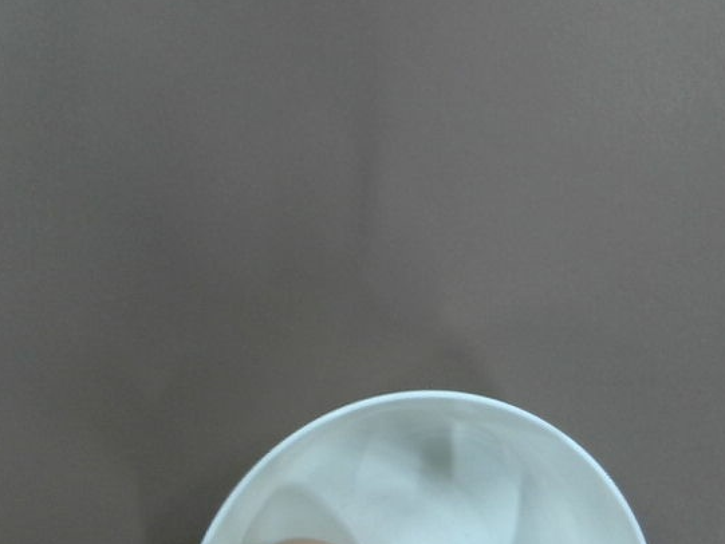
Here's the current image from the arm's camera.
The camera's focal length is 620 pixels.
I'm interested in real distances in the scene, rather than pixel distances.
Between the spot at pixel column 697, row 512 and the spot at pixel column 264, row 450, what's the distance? roughly 14.5 cm
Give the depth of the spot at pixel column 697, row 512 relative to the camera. roughly 20.3 cm
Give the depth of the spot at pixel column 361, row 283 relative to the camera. roughly 20.3 cm
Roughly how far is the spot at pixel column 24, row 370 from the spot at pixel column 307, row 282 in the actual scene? roughly 9.2 cm
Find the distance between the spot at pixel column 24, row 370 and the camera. roughly 19.8 cm
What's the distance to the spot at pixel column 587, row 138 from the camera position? roughly 20.9 cm
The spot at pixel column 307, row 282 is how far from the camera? roughly 20.3 cm
